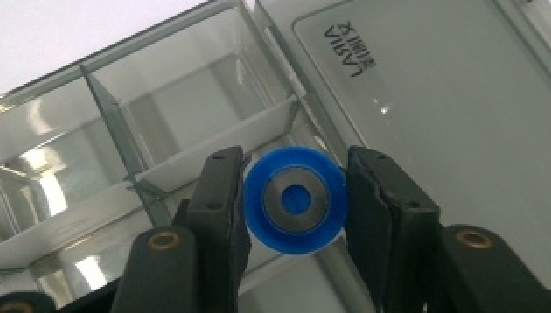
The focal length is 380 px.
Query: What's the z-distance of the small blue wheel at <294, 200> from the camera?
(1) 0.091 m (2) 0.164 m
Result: 1
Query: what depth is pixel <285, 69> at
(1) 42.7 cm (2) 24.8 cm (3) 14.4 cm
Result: 3
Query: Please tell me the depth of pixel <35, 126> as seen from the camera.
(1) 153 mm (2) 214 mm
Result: 1
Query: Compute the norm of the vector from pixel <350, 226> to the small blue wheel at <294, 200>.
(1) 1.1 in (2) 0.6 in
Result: 2
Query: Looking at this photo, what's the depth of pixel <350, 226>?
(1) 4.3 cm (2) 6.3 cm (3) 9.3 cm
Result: 3
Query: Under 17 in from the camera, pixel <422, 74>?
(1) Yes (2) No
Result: 1
